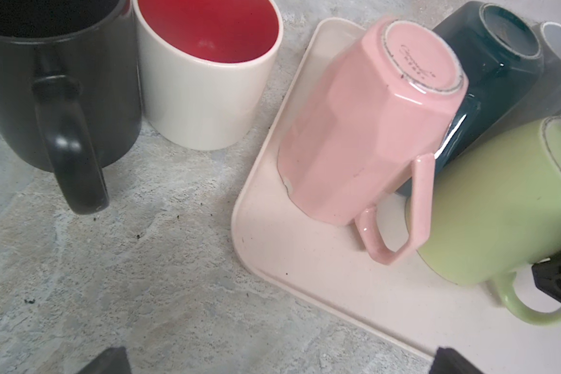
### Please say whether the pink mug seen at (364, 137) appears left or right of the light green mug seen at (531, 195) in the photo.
left

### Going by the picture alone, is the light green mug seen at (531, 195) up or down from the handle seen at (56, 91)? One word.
down

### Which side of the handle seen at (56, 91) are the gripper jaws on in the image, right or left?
right

